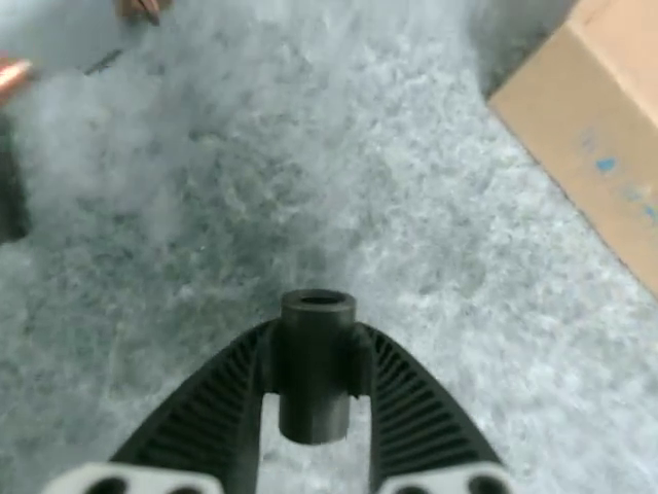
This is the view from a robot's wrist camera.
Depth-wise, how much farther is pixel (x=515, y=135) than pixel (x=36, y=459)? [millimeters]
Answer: 62
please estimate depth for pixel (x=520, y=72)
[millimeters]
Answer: 168
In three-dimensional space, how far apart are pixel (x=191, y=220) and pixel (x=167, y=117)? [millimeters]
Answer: 39
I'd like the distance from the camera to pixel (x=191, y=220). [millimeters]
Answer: 156
